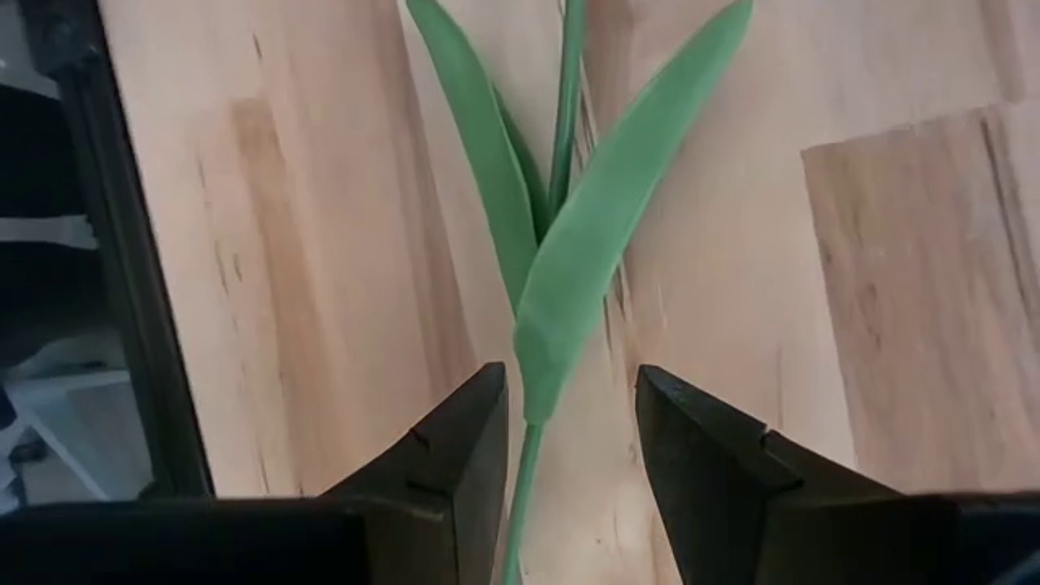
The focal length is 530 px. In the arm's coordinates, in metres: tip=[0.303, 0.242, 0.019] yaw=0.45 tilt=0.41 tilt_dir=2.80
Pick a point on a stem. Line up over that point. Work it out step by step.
Stem: at (532, 433)
Going straight down, the gripper lands at: (605, 354)
Error right in the image ~ -0.018 m
Error up in the image ~ -0.021 m
Image right, in the arm's axes = (cos(yaw), sin(yaw)) = (cos(0.45), sin(0.45)) = (0.900, 0.435)
Image up, in the arm's axes = (-sin(yaw), cos(yaw)) = (-0.435, 0.900)
Move = error right * image right + error up * image up = -0.018 * (0.900, 0.435) + (-0.021) * (-0.435, 0.900) = (-0.007, -0.027) m
New position = tip + move = (0.303, 0.242) + (-0.007, -0.027) = (0.296, 0.215) m
Length of the move = sqrt((-0.007)**2 + (-0.027)**2) = 0.028 m
Lined up before the move (within 0.02 m)? 0.028 >= 0.02, so no
